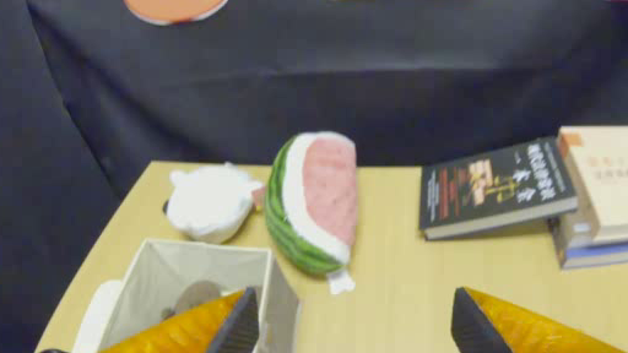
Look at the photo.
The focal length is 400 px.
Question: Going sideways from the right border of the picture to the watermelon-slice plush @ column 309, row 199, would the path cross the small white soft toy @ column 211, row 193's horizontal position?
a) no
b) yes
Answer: a

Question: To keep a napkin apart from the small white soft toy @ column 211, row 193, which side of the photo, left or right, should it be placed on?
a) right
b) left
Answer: a

